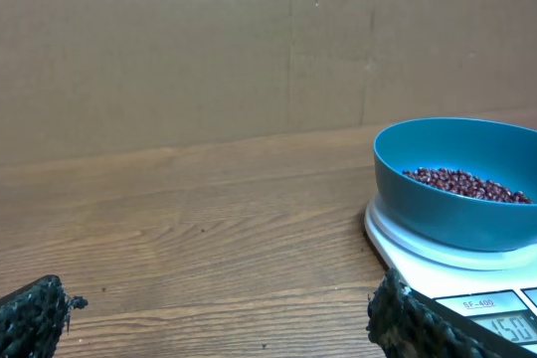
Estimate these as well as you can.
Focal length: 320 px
Is the bowl at 444,219 located at the right of the gripper, in this picture?
A: No
B: Yes
B
how far ahead of the gripper tips is the bowl at 444,219 along its axis
A: 14.5 cm
B: 3.1 cm
C: 6.8 cm
A
